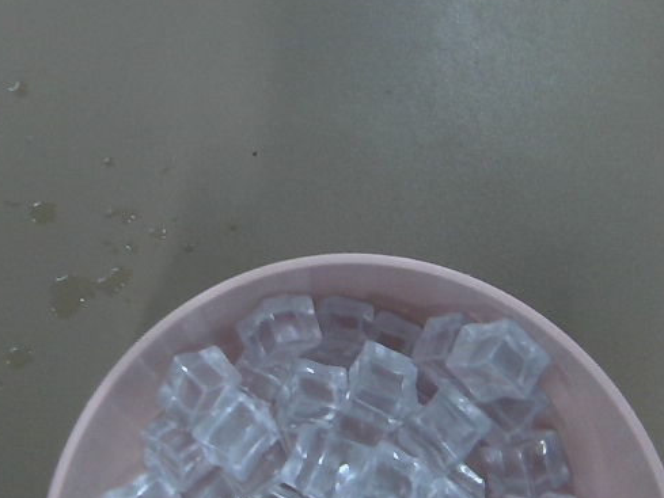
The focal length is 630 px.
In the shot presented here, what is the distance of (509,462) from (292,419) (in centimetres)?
8.2

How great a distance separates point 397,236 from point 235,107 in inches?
4.18

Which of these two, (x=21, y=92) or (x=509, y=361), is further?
(x=21, y=92)

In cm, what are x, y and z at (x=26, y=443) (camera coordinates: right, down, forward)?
(-14.9, 9.5, 30.1)

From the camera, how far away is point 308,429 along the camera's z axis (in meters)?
0.237

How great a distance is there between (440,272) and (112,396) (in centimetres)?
11.9

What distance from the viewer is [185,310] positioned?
0.689 feet

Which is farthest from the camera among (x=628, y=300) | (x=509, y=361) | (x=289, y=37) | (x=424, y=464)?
(x=289, y=37)

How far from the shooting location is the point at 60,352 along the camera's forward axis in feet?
1.008

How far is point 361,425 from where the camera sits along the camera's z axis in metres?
0.236

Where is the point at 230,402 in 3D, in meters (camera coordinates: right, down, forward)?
(-0.039, 0.059, 0.238)

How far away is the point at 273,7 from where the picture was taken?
1.080 ft

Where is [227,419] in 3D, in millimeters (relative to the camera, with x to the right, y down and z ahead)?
(-40, 65, 236)

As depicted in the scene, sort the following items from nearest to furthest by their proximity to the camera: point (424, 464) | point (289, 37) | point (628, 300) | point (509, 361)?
1. point (509, 361)
2. point (424, 464)
3. point (628, 300)
4. point (289, 37)

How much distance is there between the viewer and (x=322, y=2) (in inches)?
12.92

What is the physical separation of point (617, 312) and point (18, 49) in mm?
333

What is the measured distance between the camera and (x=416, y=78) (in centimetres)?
31.9

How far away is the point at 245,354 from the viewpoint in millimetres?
241

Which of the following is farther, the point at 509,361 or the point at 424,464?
the point at 424,464

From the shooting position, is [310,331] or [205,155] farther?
[205,155]

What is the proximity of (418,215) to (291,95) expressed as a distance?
89mm

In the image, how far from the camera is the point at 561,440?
0.775 ft

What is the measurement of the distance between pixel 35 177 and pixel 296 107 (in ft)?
0.460
